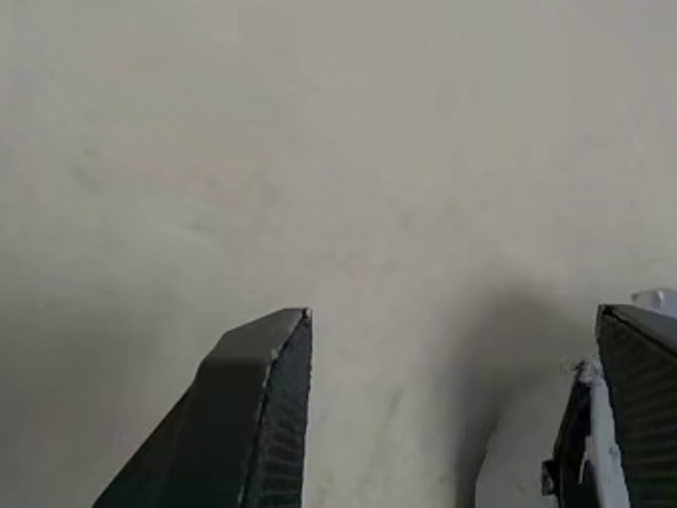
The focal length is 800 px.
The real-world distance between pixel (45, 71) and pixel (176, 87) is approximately 3 centimeters.
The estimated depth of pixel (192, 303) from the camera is 15 centimeters.
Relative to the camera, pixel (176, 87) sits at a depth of 18 centimeters.
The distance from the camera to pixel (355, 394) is 17 centimeters.
